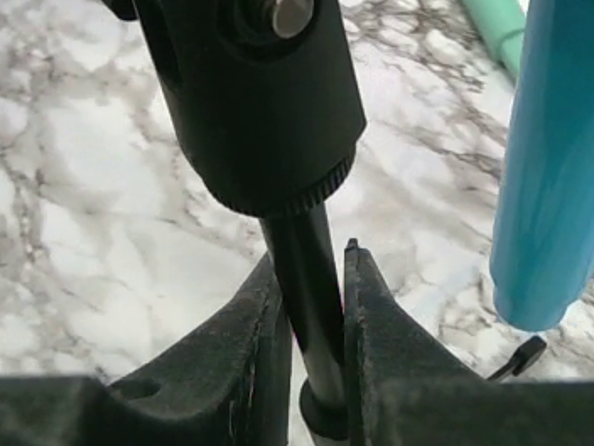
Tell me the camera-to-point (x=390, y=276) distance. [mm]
361 mm.
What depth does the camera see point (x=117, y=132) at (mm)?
448 mm.
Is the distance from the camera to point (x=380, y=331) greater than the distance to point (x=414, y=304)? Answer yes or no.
No.
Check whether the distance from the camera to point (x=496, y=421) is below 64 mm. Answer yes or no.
Yes.
